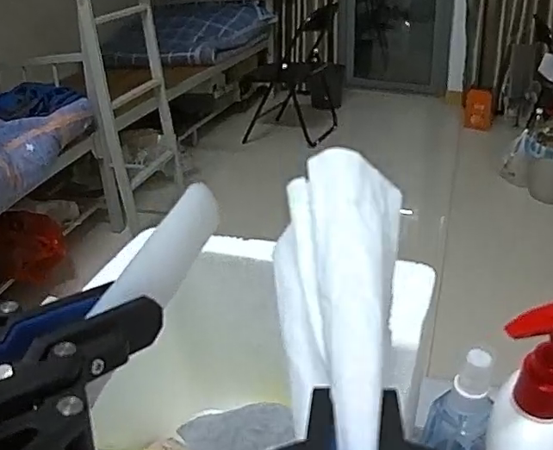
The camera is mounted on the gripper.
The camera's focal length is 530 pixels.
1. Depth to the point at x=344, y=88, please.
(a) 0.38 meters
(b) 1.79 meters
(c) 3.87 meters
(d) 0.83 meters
(c) 3.87 meters
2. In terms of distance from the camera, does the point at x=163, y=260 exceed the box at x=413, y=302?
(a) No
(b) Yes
(a) No
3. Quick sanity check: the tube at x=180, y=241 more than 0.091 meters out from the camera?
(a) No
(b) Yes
(b) Yes
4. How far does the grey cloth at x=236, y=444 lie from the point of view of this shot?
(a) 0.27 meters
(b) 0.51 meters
(a) 0.27 meters
